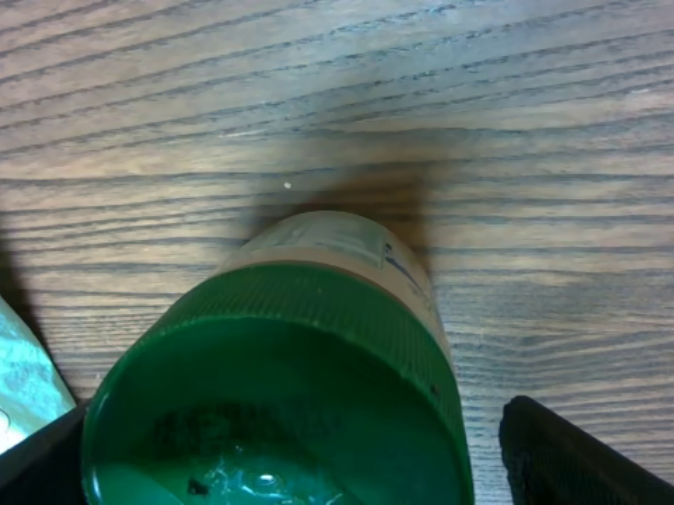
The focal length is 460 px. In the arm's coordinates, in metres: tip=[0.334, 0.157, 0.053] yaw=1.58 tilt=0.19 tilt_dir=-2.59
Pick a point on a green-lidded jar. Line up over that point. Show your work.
Green-lidded jar: pixel (278, 400)
Where the gripper would land: (346, 307)
Error right in the image ≈ -0.004 m
Error up in the image ≈ 0.020 m (as if seen from straight overhead; perspective puts the point's pixel below the landing spot)
Image right, in the arm's axes = (cos(yaw), sin(yaw)) = (cos(1.58), sin(1.58)) = (-0.009, 1.000)
Image up, in the arm's axes = (-sin(yaw), cos(yaw)) = (-1.000, -0.009)
Move = error right · image right + error up · image up = -0.004 · (-0.009, 1.000) + 0.020 · (-1.000, -0.009) = (-0.020, -0.004) m
New position = tip + move = (0.334, 0.157) + (-0.020, -0.004) = (0.314, 0.153) m
Length of the move = √((-0.020)² + (-0.004)²) = 0.02040 m
Lined up to begin with (within 0.02 m)? 0.02040 ≥ 0.02, so no
